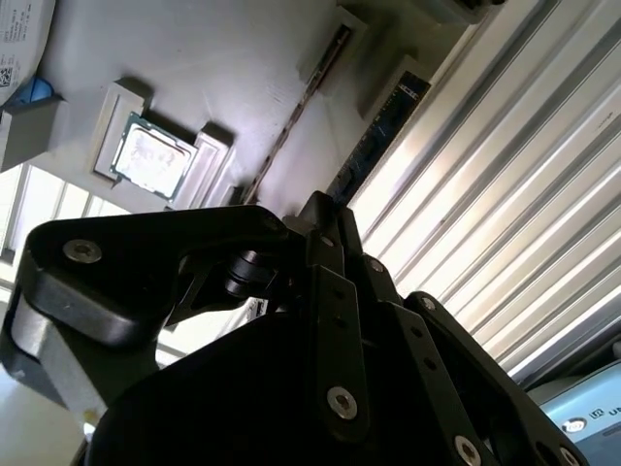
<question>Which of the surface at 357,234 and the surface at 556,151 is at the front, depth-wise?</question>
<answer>surface at 357,234</answer>
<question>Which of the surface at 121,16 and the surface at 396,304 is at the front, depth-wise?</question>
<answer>surface at 396,304</answer>
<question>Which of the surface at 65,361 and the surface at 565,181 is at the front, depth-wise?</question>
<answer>surface at 65,361</answer>
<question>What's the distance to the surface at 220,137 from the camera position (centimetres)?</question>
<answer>20.6</answer>
